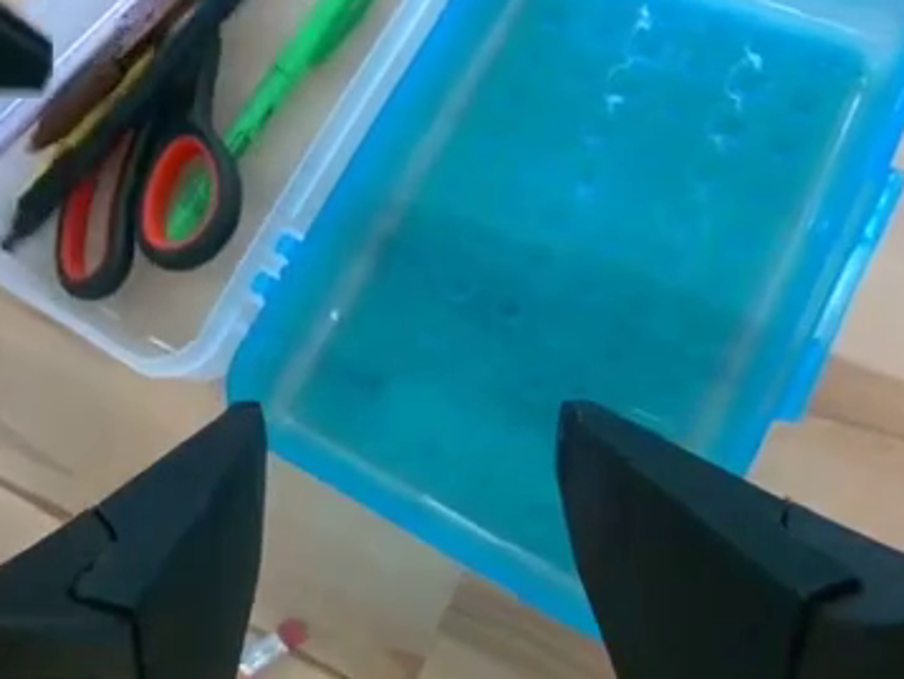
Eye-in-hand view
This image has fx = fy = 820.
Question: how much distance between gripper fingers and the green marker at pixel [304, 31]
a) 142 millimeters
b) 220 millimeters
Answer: b)

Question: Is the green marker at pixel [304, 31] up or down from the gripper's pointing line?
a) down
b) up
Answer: b)

